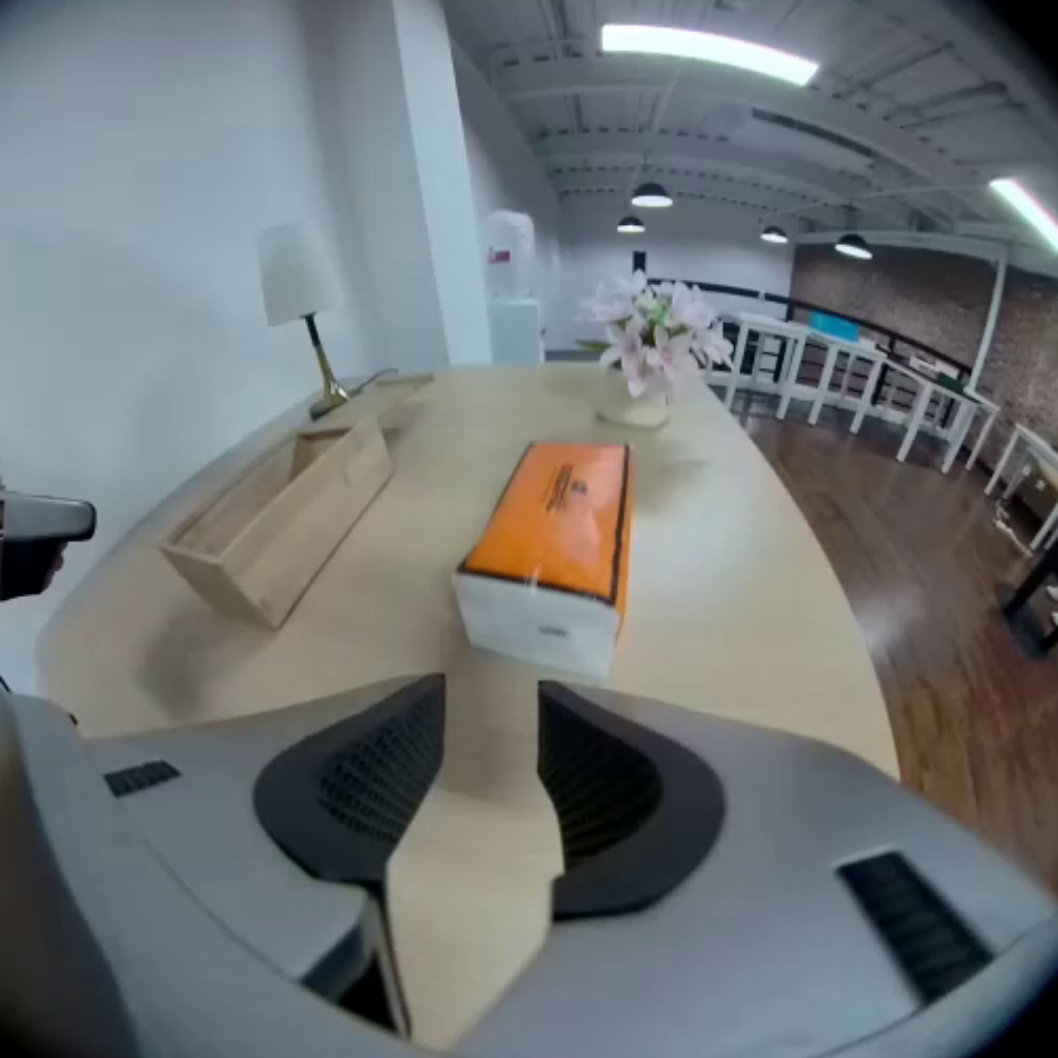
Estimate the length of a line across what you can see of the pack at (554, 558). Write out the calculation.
True span ≈ 8.2 cm
Opposite edges: (468, 553), (626, 563)
Span in pixels = √((626 - 468)² + (563 - 553)²) = 158 px
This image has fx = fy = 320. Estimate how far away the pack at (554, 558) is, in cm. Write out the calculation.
Depth = focal length × true span / span in pixels = 320 × 8.2 / 158 = 16.6 cm
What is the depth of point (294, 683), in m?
0.19
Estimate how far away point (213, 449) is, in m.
0.56
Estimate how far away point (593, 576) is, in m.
0.15
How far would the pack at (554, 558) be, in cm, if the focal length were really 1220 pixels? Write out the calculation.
Depth = focal length × true span / span in pixels = 1220 × 8.2 / 158 = 63.3 cm
